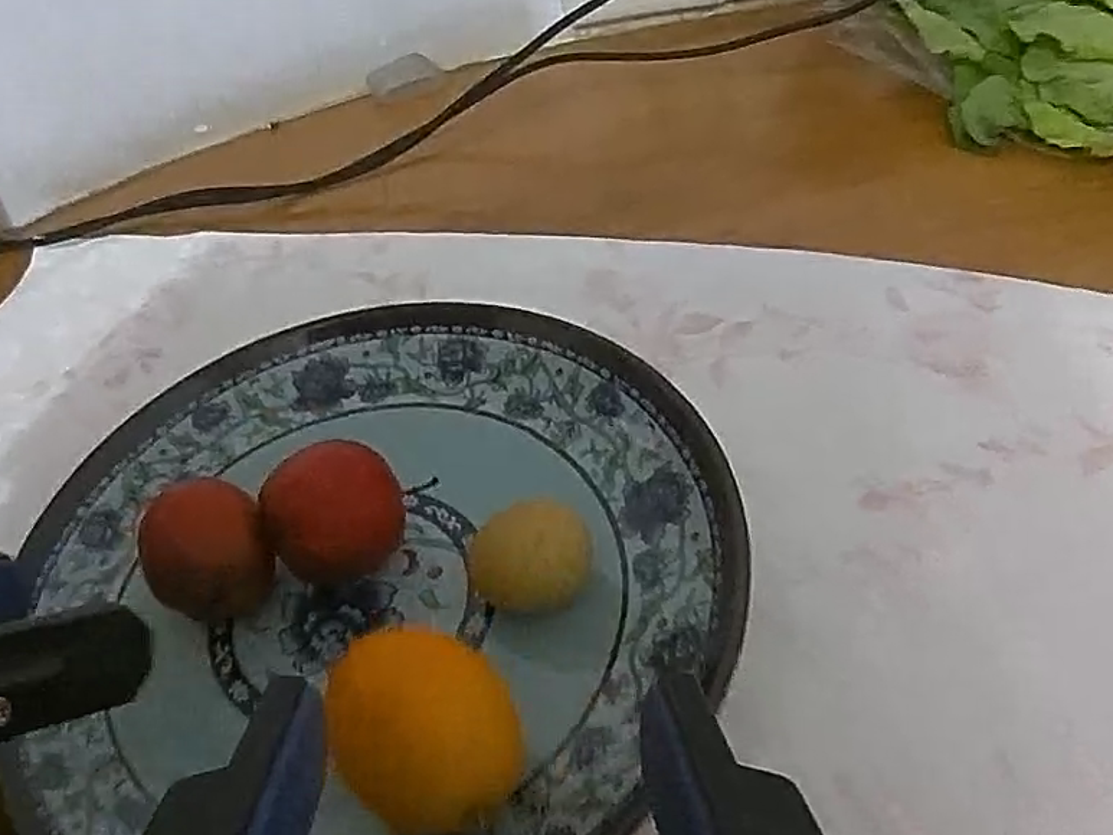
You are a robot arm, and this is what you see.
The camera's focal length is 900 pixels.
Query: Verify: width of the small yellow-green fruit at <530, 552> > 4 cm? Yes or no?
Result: no
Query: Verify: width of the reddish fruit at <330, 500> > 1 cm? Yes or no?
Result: yes
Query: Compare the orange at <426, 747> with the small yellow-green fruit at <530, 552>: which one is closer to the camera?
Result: Closer: the orange
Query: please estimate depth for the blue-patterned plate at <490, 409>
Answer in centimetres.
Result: Around 22.6 cm.
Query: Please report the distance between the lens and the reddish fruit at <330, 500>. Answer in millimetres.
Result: Somewhere near 183 mm.
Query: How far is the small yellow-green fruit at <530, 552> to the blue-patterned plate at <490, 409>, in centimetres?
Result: Best guess: 6.2 cm.
